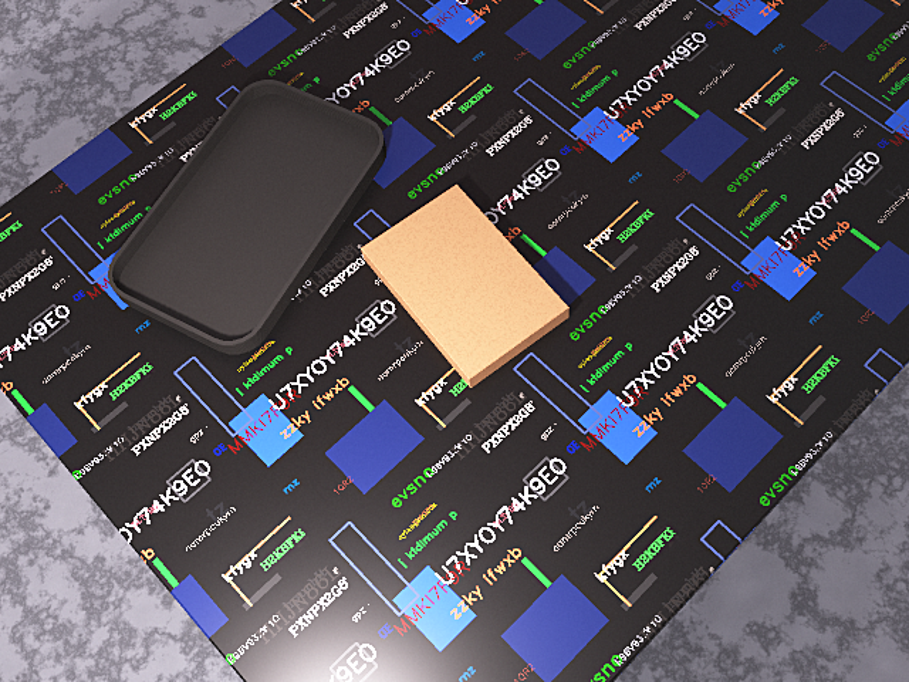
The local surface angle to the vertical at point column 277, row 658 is 90 deg.
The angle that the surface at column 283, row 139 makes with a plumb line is 90 deg.
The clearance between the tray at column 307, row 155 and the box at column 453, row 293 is 40 mm.
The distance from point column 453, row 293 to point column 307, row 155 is 234 mm.
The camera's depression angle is 65 deg.
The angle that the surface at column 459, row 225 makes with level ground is 0 deg.
